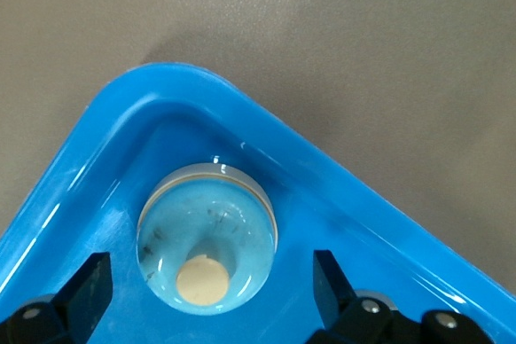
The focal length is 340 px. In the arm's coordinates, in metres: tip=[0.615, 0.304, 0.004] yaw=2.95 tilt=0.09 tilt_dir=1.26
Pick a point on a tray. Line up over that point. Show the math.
Tray: at (82, 175)
Going straight down, the gripper lands at: (211, 257)
Offset right in the image ~ -0.045 m
Offset up in the image ~ 0.051 m
Image right, in the arm's axes = (cos(yaw), sin(yaw)) = (cos(2.95), sin(2.95)) = (-0.982, 0.190)
Image up, in the arm's axes = (-sin(yaw), cos(yaw)) = (-0.190, -0.982)
Move = offset right * image right + offset up * image up = -0.045 * (-0.982, 0.190) + 0.051 * (-0.190, -0.982) = (0.035, -0.059) m
New position = tip + move = (0.615, 0.304) + (0.035, -0.059) = (0.650, 0.245) m
Distance to move = sqrt(0.035**2 + (-0.059)**2) = 0.069 m
Lined up before moving (within 0.02 m)? 0.069 >= 0.02, so no
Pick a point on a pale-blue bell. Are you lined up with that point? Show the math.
Pale-blue bell: at (207, 239)
Going straight down, the gripper lands at: (211, 257)
Offset right in the image ~ 0.001 m
Offset up in the image ~ 0.026 m
Image right, in the arm's axes = (cos(yaw), sin(yaw)) = (cos(2.95), sin(2.95)) = (-0.982, 0.190)
Image up, in the arm's axes = (-sin(yaw), cos(yaw)) = (-0.190, -0.982)
Move = offset right * image right + offset up * image up = 0.001 * (-0.982, 0.190) + 0.026 * (-0.190, -0.982) = (-0.006, -0.025) m
New position = tip + move = (0.615, 0.304) + (-0.006, -0.025) = (0.609, 0.279) m
Distance to move = sqrt((-0.006)**2 + (-0.025)**2) = 0.026 m
Lined up (within 0.02 m)? 0.026 >= 0.02, so no
